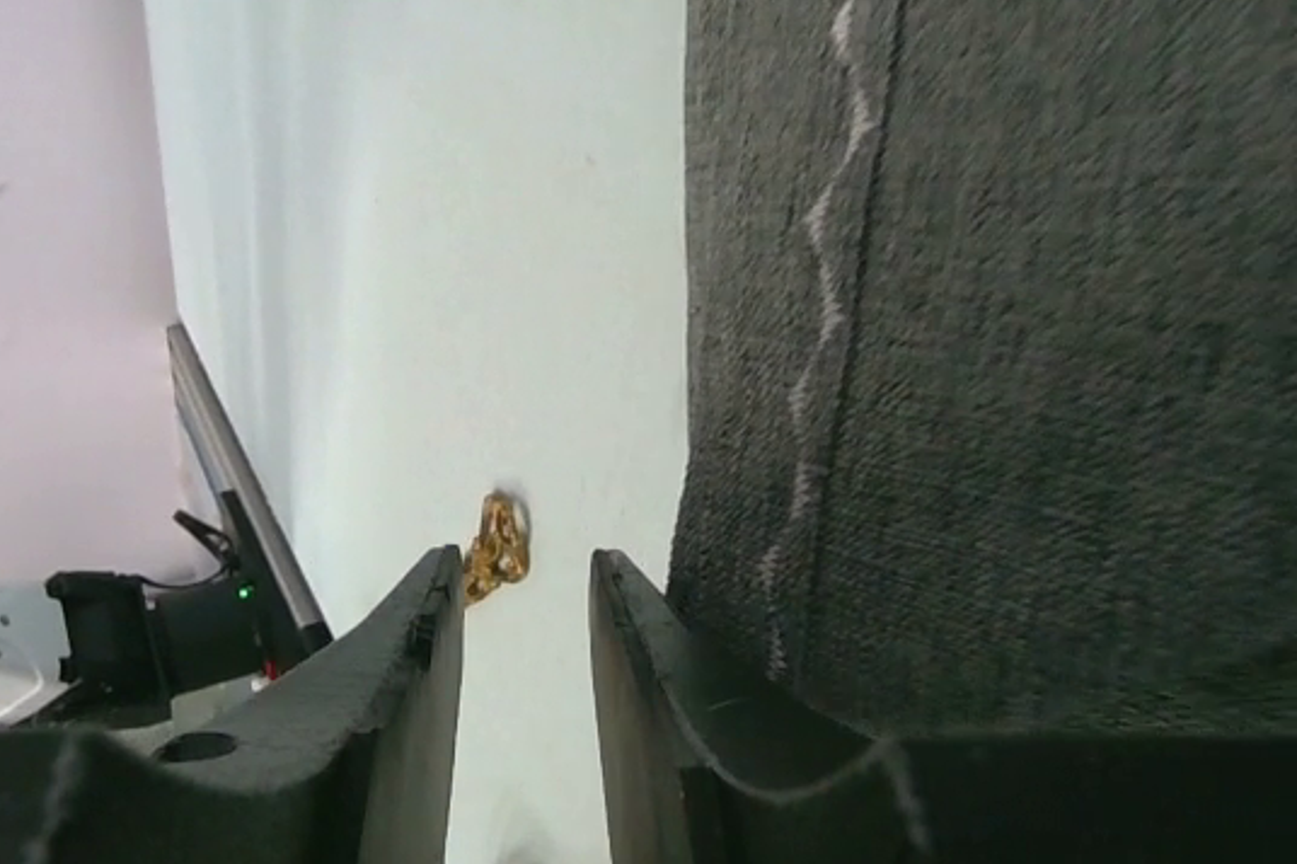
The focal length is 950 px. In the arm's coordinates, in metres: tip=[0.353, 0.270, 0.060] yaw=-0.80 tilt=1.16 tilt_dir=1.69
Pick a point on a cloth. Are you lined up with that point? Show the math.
Cloth: pixel (1007, 303)
Where the gripper would land if lowered vertically: (670, 508)
Error right in the image ≈ 0.051 m
Error up in the image ≈ 0.041 m
Image right, in the arm's axes = (cos(yaw), sin(yaw)) = (cos(-0.80), sin(-0.80)) = (0.697, -0.717)
Image up, in the arm's axes = (-sin(yaw), cos(yaw)) = (0.717, 0.697)
Move = error right · image right + error up · image up = 0.051 · (0.697, -0.717) + 0.041 · (0.717, 0.697) = (0.065, -0.008) m
Goal = tip + move = (0.353, 0.270) + (0.065, -0.008) = (0.418, 0.262) m
Distance to move = √(0.065² + (-0.008)²) = 0.065 m
Lined up (within 0.02 m)? 0.065 ≥ 0.02, so no
